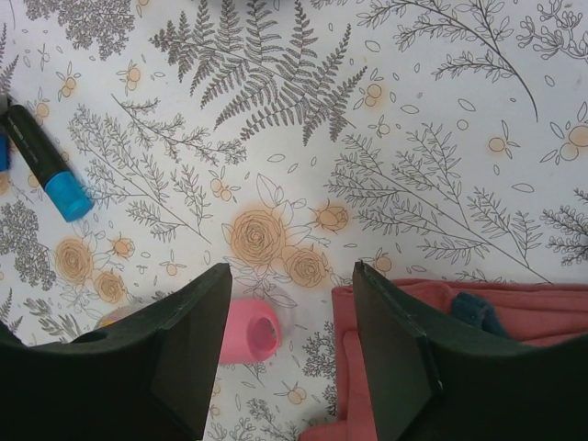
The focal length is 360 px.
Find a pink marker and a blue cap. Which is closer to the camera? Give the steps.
Pink marker: at (252, 339), depth ≈ 22.7 cm
Blue cap: at (64, 188), depth ≈ 28.2 cm
Compare the depths: 22.7 < 28.2
Closer to the camera: pink marker
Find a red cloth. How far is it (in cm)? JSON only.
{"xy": [537, 314], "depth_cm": 19.5}
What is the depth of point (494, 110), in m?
0.206
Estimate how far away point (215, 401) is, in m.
0.285
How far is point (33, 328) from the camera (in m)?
0.331
